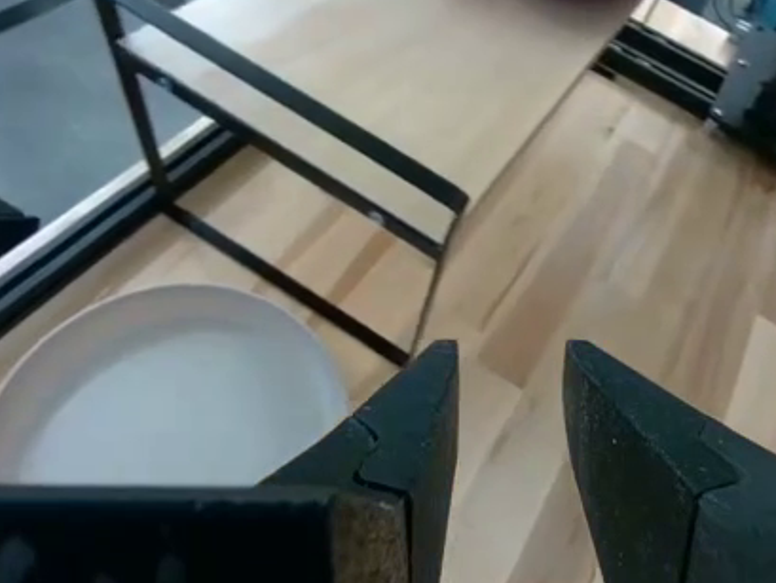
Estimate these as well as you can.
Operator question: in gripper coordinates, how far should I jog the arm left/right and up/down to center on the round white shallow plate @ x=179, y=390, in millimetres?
178 mm to the left, 138 mm down
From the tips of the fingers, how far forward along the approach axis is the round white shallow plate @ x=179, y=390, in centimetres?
21.5 cm
